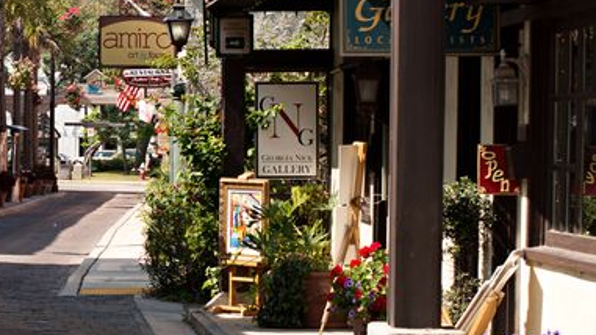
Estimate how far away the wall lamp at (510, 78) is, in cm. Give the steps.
Edges: (504, 50), (498, 108)
Real size ~ 37.6 cm
Size in the image = sqrt((504 - 498)**2 + (108 - 50)**2) = 58 px
Focal length ~ 2010 px
Depth = focal length * real size / size in the image = 2010 * 37.6 / 58 = 1303.0 cm
